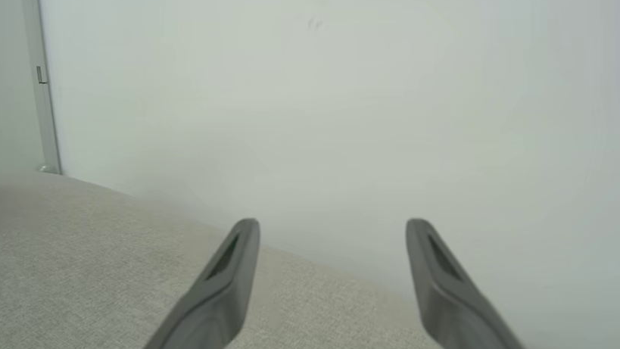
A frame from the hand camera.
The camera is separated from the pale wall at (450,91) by forty-seven centimetres.
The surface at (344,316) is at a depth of thirty centimetres.
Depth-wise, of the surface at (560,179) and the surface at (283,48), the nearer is the surface at (560,179).
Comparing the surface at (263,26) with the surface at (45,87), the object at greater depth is the surface at (45,87).
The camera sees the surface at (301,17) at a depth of fifty-five centimetres.
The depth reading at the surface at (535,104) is forty-three centimetres.
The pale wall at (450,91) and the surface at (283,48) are twenty-six centimetres apart.
